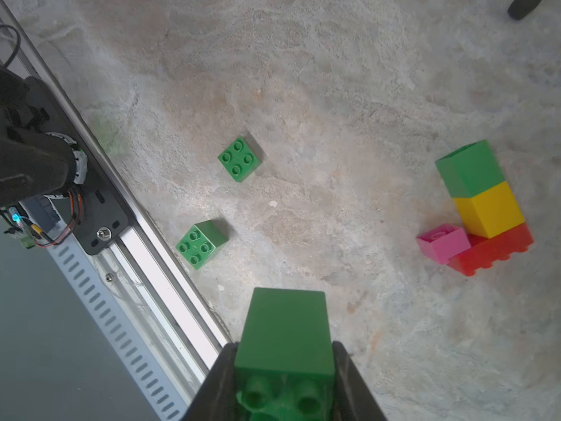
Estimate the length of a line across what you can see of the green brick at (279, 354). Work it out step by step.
Real size ≈ 3.1 cm
Endpoints: (237, 352), (333, 358)
Size in the image = √((333 − 237)² + (358 − 352)²) = 96 px
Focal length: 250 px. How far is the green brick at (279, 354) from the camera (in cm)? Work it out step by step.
Depth = focal length × real size / size in the image = 250 × 3.1 / 96 = 8.1 cm
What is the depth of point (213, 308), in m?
0.304
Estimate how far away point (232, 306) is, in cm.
30.0
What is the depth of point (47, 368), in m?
0.329
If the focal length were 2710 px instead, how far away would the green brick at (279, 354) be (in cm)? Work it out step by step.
Depth = focal length × real size / size in the image = 2710 × 3.1 / 96 = 87.5 cm
